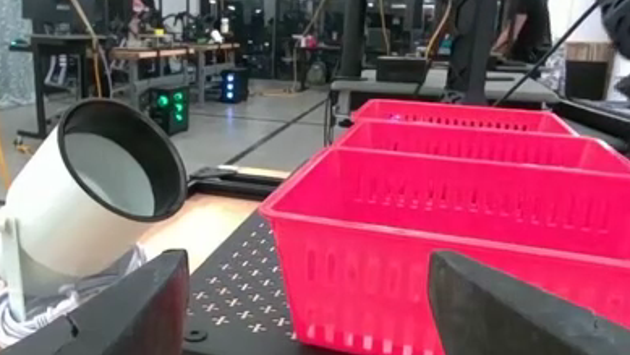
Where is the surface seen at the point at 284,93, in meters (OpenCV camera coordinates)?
(-0.382, -0.997, 6.220)

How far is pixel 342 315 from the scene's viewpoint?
23.3 centimetres

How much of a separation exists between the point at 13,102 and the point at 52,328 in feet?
18.586

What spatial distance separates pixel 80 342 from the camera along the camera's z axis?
64mm

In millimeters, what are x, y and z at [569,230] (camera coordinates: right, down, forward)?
(138, 29, 301)

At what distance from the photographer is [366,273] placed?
212 mm

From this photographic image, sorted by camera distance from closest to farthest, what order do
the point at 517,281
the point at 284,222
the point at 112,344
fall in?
the point at 112,344, the point at 517,281, the point at 284,222

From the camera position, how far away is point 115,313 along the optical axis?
0.073 meters

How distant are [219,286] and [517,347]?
256mm

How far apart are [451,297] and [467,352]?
0.033 feet

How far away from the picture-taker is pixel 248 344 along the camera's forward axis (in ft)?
0.860

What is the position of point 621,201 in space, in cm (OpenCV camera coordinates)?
(14.2, 1.1, 25.9)

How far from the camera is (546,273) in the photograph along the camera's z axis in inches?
7.29

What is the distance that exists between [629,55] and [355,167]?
1.143 feet

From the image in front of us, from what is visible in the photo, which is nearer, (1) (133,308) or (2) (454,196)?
(1) (133,308)

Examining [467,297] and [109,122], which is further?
[109,122]

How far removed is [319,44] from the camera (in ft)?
19.371

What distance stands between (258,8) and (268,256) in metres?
5.989

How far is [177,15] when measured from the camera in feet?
18.611

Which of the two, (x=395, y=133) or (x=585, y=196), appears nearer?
(x=585, y=196)

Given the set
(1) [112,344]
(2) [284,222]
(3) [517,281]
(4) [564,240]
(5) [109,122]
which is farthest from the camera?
(5) [109,122]

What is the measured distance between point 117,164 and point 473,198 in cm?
29.9

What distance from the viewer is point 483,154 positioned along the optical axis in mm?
362
